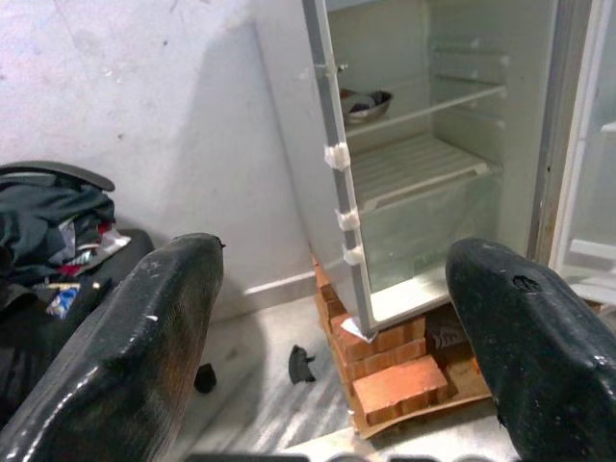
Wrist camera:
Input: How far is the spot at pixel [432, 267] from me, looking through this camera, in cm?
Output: 95.6 centimeters
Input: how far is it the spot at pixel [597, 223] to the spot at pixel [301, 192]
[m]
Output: 0.634 meters
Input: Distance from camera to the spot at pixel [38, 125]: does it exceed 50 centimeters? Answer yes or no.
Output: yes
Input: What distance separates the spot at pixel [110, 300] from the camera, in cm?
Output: 6.6 centimeters
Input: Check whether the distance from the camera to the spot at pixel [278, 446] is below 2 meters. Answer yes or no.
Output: yes
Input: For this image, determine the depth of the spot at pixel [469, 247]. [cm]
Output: 9.2 centimeters
